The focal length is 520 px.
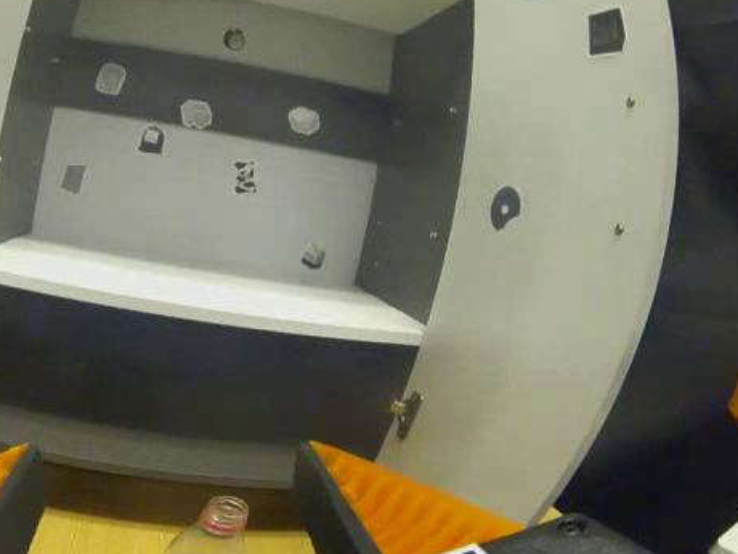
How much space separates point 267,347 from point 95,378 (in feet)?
0.794

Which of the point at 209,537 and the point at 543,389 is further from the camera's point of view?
the point at 543,389

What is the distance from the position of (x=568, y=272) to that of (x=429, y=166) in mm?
304

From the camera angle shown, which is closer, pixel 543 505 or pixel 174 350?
pixel 543 505

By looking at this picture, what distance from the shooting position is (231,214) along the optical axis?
2.312ft

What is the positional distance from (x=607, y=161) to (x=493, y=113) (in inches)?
6.85

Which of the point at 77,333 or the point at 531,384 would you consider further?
the point at 77,333

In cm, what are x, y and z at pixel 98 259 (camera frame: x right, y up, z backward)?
(-31.3, 1.8, -53.9)

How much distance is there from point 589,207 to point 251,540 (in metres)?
0.530

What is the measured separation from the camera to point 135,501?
52.9cm

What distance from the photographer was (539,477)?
1.126ft

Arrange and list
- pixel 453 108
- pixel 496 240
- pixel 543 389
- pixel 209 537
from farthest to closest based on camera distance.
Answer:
pixel 453 108 → pixel 496 240 → pixel 543 389 → pixel 209 537

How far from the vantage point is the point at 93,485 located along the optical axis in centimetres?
52.5

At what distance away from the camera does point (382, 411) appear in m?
0.585

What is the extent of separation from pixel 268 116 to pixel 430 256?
33.4 cm

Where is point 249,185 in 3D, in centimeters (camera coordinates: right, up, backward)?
(-16.9, 14.8, -70.6)

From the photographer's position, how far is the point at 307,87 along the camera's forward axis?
2.346 ft

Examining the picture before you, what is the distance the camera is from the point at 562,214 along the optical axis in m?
0.389

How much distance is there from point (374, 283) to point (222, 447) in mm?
320

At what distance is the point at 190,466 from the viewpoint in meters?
0.490

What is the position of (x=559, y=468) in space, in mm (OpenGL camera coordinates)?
(150, -153, -330)

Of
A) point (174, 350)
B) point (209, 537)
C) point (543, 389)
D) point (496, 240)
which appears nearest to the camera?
point (209, 537)

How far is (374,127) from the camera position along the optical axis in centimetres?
76.6
